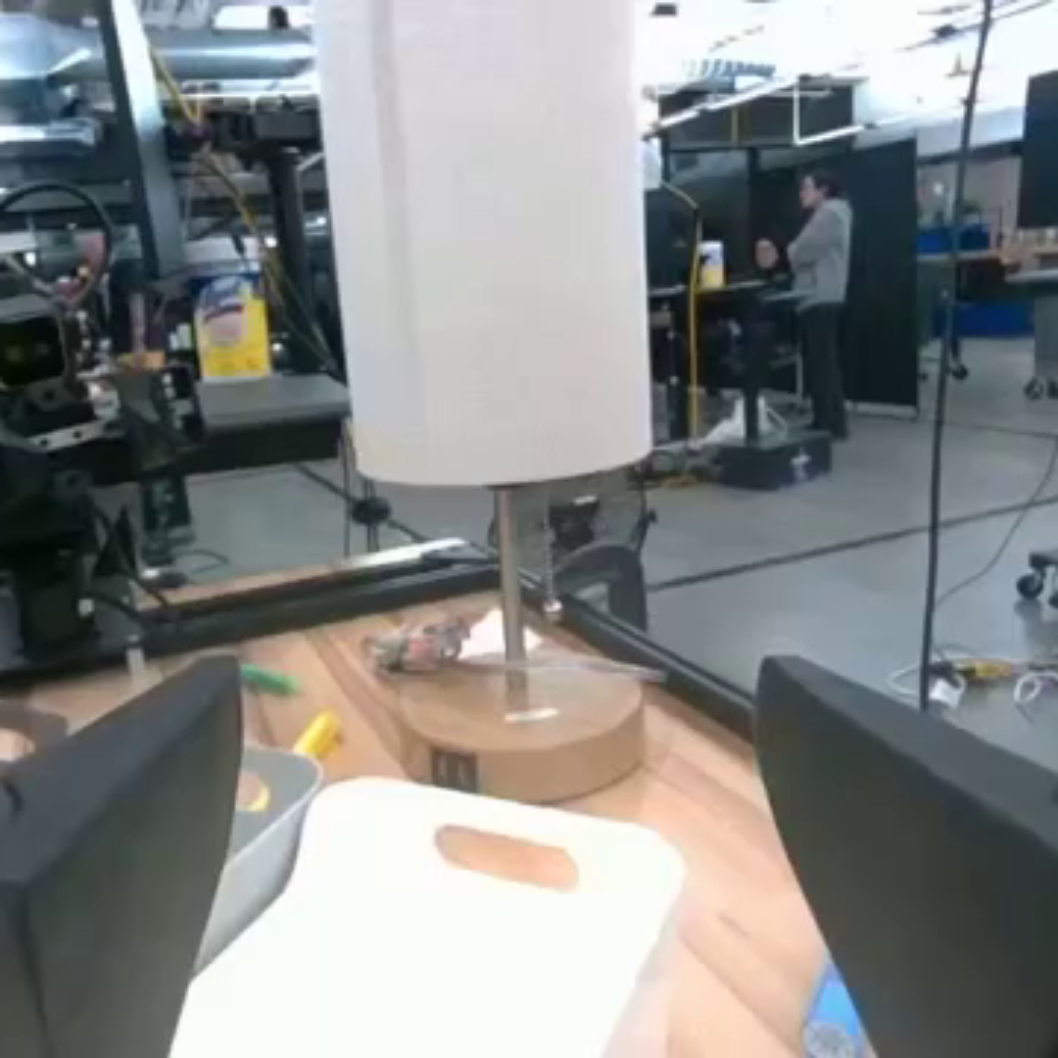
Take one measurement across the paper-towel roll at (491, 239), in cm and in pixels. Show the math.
Real span ≈ 13.8 cm
Opposite edges: (337, 245), (643, 234)
Apparent span = √((643 - 337)² + (245 - 234)²) = 306 px
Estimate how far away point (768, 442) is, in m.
4.935
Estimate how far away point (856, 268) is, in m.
4.669
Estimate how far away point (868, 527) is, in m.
3.960
